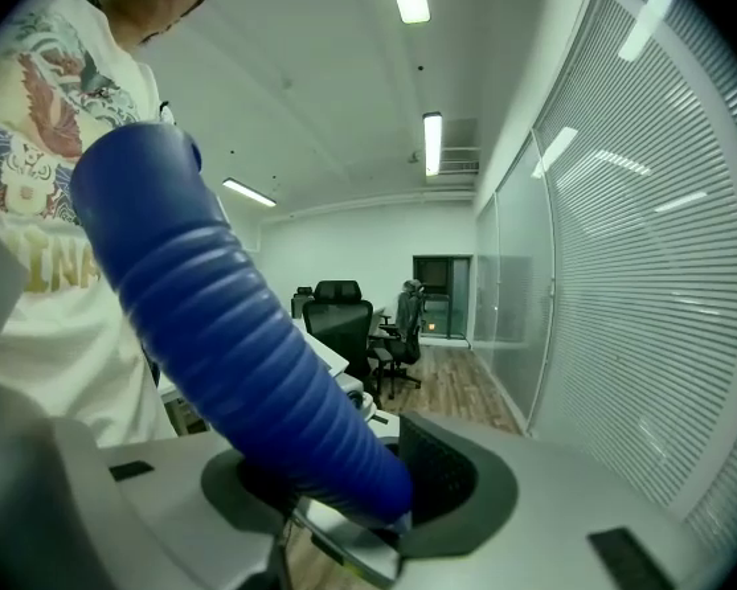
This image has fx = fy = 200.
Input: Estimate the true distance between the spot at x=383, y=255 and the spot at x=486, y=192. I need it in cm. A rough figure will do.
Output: 228 cm.
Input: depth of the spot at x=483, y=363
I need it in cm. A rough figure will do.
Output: 275 cm.
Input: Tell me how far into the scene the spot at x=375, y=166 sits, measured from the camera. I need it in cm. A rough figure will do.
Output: 364 cm.
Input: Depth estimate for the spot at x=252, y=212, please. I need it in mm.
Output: 4540 mm.
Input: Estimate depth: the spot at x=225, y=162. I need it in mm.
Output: 2861 mm.
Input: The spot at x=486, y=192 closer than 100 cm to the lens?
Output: No.
